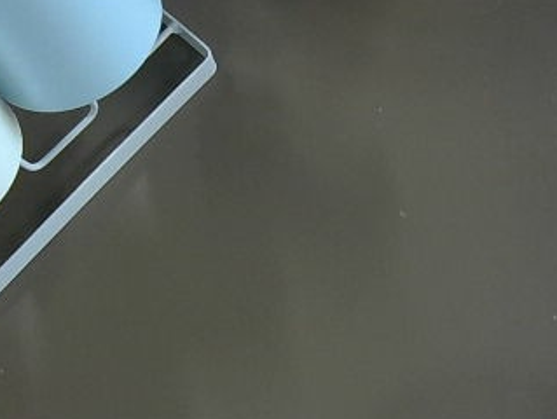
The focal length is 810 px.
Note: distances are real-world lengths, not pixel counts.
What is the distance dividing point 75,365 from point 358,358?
0.415 feet

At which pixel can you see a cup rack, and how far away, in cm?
(51, 243), 38.3 cm

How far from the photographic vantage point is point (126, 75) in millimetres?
305

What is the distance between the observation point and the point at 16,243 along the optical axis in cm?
38.1

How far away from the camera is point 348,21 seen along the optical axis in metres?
0.401

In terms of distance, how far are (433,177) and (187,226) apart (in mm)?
115

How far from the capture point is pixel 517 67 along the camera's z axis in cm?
38.3

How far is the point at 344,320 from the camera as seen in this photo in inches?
14.00

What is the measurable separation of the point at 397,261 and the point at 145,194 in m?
0.122

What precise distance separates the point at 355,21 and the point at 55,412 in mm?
231

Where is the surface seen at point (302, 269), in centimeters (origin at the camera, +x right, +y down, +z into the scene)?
(1.1, 2.7, 36.5)

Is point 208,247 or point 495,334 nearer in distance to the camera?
point 495,334

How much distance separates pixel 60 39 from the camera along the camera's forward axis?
285 mm

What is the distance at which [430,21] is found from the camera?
39.6 centimetres

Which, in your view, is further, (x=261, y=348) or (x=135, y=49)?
(x=261, y=348)

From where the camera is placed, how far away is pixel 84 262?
0.378 m

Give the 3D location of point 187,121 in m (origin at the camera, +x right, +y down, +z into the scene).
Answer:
(-0.044, -0.042, 0.394)
